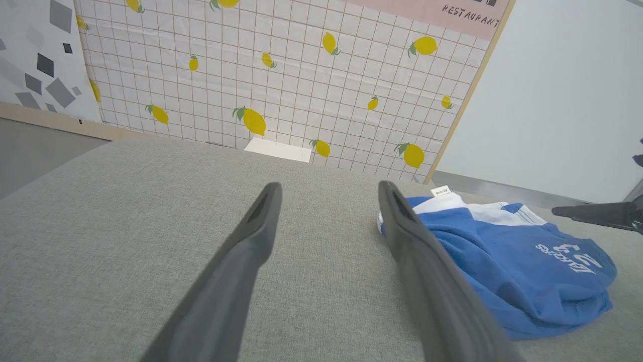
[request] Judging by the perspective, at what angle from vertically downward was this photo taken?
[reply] 58 deg
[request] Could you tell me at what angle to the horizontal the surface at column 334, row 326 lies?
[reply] 0 deg
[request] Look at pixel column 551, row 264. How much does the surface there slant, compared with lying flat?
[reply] 26 deg
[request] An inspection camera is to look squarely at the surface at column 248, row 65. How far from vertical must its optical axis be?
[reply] 88 deg
